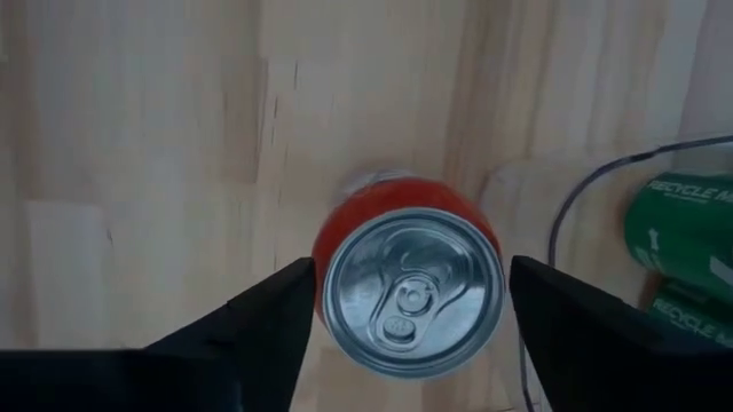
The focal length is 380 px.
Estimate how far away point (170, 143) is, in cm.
21.9
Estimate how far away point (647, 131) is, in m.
0.228
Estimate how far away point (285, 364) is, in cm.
8.2
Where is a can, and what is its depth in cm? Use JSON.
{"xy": [410, 284], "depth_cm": 10.9}
